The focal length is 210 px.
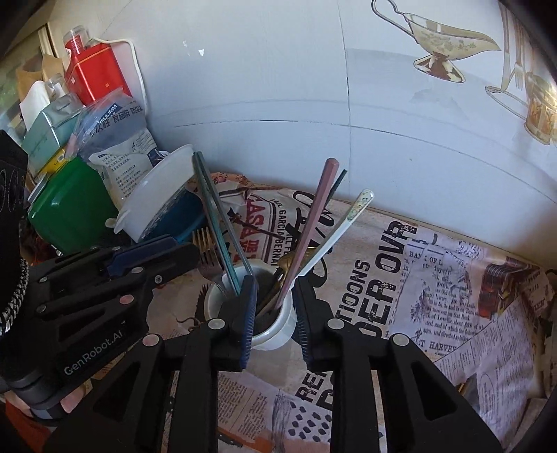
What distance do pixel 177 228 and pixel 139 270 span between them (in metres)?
0.263

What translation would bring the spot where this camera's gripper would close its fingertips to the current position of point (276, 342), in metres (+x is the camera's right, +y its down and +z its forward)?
(0.003, 0.094, 0.097)

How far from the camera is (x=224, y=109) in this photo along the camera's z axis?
0.283 metres

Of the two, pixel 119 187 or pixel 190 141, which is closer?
pixel 119 187

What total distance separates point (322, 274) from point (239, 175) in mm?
219

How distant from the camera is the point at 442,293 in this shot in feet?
0.764

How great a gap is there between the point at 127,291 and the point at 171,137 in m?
0.404

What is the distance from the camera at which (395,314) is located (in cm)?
24.0

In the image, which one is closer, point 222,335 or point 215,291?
point 222,335

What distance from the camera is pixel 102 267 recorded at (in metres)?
0.112

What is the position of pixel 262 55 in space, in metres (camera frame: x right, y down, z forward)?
(-0.012, -0.204, 0.191)

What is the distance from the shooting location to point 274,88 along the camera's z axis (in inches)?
8.79

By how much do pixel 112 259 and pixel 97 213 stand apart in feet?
1.070

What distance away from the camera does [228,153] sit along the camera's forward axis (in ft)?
1.166

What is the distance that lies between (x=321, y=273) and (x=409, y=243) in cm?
15.1

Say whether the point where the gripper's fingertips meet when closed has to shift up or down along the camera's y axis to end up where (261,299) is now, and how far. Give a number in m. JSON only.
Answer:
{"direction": "down", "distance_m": 0.038}

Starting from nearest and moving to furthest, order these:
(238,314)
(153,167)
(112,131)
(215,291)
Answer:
(238,314), (215,291), (112,131), (153,167)

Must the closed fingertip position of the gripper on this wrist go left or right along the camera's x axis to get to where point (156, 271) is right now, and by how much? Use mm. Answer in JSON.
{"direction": "left", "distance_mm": 66}

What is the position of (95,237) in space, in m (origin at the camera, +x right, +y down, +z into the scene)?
(-0.370, 0.014, 0.336)

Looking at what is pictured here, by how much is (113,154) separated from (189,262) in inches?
10.50

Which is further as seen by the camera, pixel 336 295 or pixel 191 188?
pixel 191 188

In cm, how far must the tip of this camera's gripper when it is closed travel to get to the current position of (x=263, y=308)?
9.8

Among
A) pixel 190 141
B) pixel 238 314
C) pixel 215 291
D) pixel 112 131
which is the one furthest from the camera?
pixel 190 141

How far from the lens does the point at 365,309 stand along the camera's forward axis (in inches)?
10.06

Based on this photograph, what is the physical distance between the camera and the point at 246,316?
0.086 metres

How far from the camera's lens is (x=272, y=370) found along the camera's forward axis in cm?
23.3

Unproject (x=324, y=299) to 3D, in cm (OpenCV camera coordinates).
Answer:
(7.2, 9.5, 27.9)
